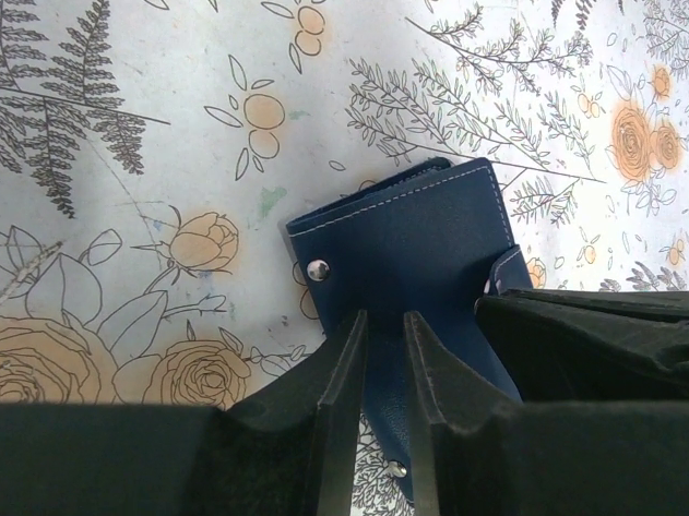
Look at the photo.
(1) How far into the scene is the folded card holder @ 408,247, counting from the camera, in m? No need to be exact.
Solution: around 0.15 m
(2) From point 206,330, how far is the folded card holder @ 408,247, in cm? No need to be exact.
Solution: around 7 cm
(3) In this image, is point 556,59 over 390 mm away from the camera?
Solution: no
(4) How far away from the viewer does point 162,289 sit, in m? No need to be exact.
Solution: around 0.13 m
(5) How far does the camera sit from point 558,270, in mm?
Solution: around 213 mm
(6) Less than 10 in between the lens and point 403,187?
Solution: yes
